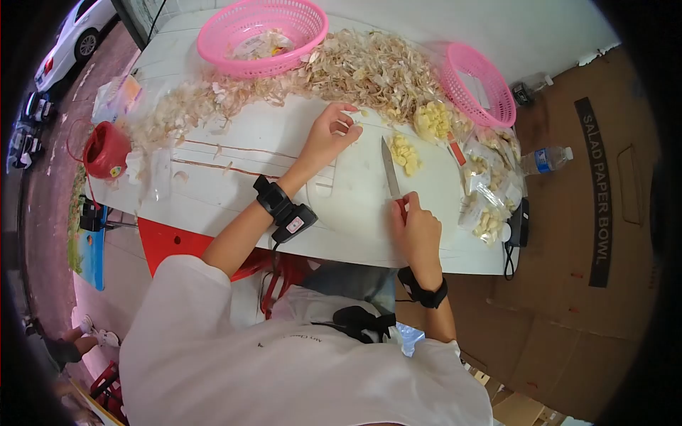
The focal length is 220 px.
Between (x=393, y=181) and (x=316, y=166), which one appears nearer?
(x=316, y=166)

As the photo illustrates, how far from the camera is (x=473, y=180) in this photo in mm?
406

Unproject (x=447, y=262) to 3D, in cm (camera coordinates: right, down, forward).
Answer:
(22.8, 10.2, 39.6)

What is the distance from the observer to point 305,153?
0.304 meters

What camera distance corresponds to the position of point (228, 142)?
1.110 feet

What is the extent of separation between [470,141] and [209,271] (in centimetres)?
58.3

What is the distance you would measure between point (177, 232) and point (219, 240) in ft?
1.177

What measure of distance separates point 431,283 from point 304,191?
0.825 ft

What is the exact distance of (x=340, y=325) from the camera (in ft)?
1.297

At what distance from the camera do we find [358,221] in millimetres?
365

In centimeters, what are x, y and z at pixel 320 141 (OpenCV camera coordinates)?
(-2.2, -10.4, 30.4)

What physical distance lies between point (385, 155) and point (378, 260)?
18.7 cm

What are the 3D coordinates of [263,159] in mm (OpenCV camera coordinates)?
(-123, -91, 349)

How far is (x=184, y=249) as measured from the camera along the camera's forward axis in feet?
1.644

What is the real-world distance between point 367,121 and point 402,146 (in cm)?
8.2

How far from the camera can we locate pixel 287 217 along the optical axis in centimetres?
31.4

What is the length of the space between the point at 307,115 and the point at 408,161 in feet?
0.676

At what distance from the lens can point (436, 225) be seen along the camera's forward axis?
31.8 centimetres

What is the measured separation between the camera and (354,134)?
12.24 inches
